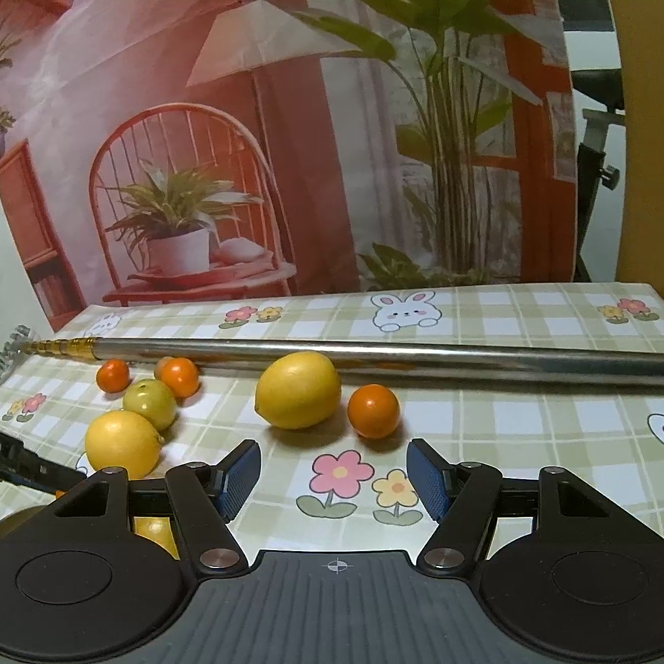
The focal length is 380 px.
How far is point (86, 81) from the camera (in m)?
0.476
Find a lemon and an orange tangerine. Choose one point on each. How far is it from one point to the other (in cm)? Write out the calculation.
Lemon: pixel (298, 389), depth ≈ 25.9 cm
Orange tangerine: pixel (373, 410), depth ≈ 25.0 cm
Difference across the image ≈ 5.2 cm
Depth difference = 25.9 - 25.0 = 0.9 cm
Straight-line distance = sqrt(difference across the image^2 + depth difference^2) = sqrt(5.2^2 + 0.9^2) = 5.3 cm
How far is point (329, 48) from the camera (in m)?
0.437
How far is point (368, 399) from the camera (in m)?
0.254
